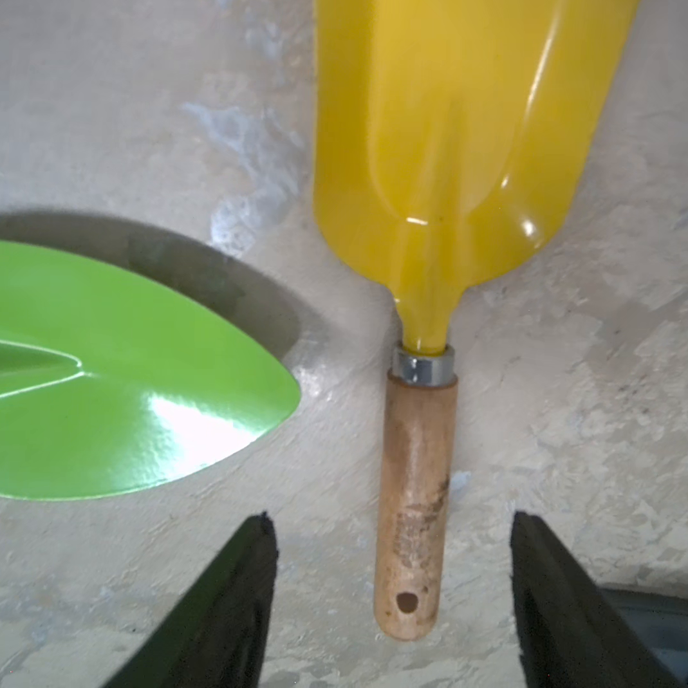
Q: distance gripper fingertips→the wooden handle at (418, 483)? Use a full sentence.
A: Measured at the fingertips, my distance to the wooden handle at (418, 483) is 3.5 cm.
